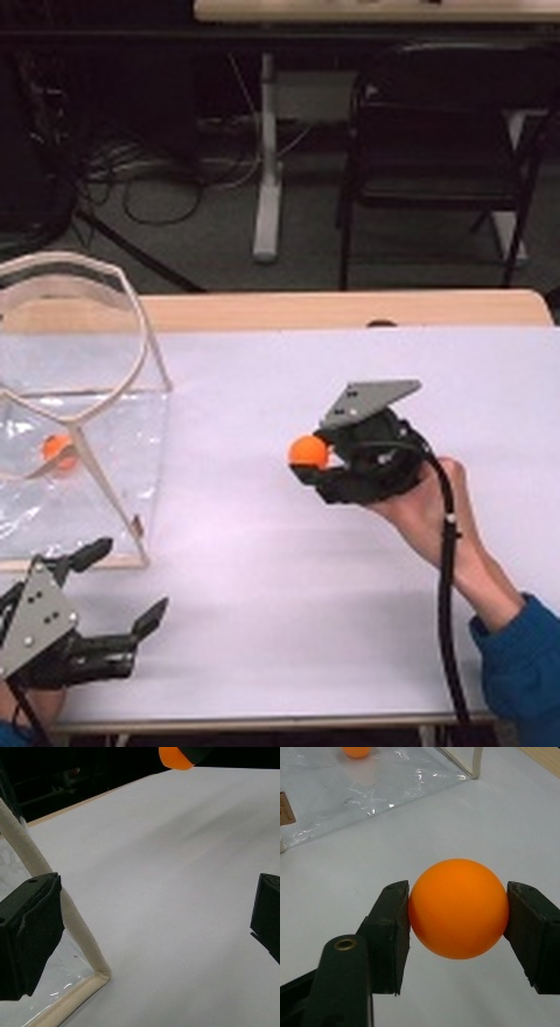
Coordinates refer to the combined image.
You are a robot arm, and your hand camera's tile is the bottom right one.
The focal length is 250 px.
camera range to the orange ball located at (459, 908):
3 inches.
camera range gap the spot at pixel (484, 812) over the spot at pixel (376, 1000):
4 inches.
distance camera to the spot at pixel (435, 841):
10 inches.
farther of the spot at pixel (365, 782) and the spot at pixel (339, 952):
The spot at pixel (365, 782).
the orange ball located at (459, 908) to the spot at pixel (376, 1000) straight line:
5 inches.
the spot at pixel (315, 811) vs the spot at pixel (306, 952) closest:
The spot at pixel (306, 952).
